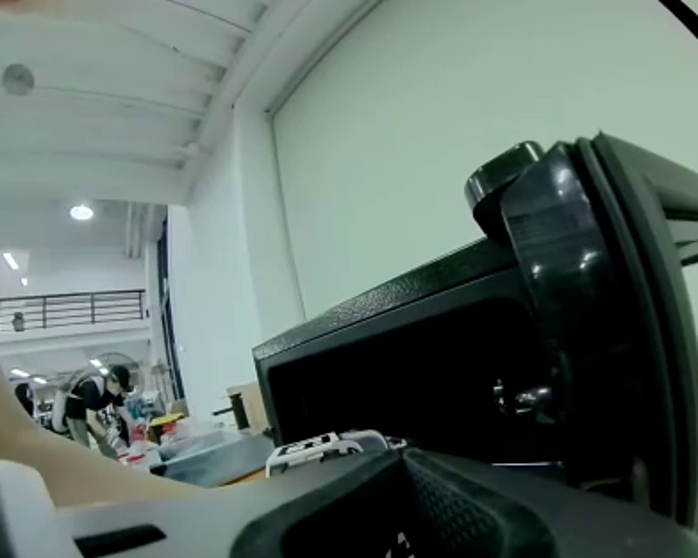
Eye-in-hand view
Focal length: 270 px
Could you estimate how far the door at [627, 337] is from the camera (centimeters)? ~4.7 cm
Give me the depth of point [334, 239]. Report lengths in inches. ~45.6 in
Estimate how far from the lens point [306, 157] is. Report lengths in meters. ~1.360 m
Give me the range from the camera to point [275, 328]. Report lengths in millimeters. ~1234 mm
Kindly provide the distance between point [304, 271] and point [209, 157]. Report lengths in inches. ~58.1 in
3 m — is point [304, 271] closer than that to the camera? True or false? True
